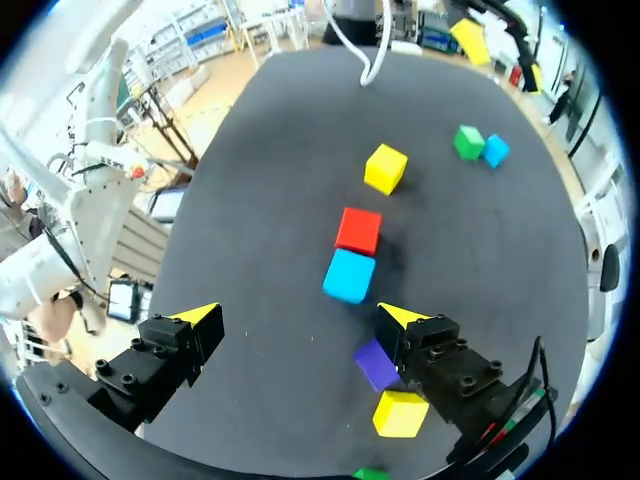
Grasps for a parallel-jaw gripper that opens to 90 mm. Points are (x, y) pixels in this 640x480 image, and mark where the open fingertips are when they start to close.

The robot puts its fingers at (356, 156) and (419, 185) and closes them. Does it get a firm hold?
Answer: Yes

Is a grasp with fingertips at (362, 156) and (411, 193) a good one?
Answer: Yes

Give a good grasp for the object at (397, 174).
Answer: [[362, 163], [407, 187]]

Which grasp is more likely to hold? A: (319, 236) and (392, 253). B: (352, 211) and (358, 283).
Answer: A

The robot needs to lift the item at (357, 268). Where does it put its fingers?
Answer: [[321, 253], [384, 268]]

